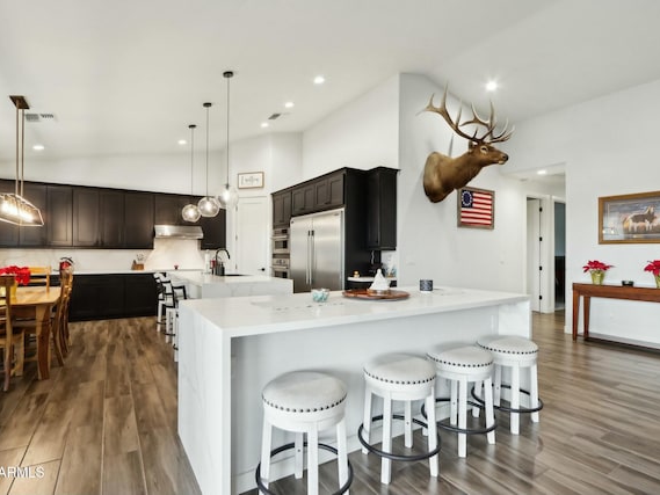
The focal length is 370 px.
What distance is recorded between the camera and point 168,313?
5.13 meters

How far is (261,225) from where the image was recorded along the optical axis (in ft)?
24.6

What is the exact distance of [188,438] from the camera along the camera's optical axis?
2160mm

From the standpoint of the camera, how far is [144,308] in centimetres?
692

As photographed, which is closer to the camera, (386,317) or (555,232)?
(386,317)

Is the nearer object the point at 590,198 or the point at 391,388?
the point at 391,388

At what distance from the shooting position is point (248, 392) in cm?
194

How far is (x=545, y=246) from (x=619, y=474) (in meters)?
6.49

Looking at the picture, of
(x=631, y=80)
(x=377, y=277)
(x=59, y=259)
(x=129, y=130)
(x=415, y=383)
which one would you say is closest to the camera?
(x=415, y=383)

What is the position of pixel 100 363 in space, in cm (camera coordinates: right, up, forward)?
(-247, -125, 401)

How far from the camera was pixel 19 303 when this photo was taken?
333 centimetres

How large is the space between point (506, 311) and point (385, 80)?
3792mm

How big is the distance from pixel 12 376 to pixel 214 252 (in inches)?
189

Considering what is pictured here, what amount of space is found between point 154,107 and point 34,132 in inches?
70.5

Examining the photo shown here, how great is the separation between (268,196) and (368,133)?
102 inches

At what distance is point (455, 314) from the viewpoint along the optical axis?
2769 millimetres

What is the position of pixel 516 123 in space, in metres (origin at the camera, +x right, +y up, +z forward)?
(3.19, 2.12, 6.33)

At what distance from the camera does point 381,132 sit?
17.7ft

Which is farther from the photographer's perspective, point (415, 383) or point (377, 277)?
point (377, 277)

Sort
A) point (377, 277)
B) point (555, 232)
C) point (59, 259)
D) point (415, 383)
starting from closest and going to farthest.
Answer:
1. point (415, 383)
2. point (377, 277)
3. point (59, 259)
4. point (555, 232)

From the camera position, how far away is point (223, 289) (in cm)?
400

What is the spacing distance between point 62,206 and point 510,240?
8.02 meters

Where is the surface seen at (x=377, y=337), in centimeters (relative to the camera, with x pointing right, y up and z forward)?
(30, -58, 238)
